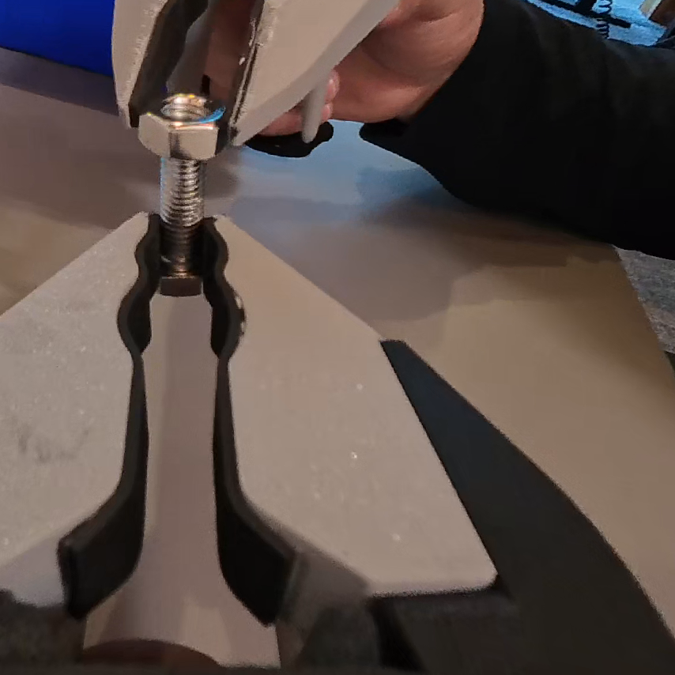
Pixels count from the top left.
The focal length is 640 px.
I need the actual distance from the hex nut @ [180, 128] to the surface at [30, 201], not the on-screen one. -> around 16.7 cm
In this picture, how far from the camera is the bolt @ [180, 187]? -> around 12.4 cm
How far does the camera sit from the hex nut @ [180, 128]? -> around 11.4 cm
